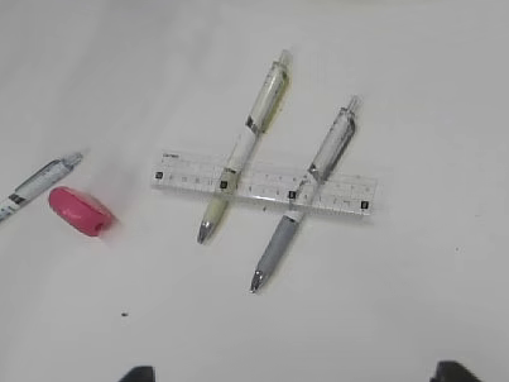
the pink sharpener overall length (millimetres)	44
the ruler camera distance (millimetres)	425
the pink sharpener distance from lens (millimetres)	430
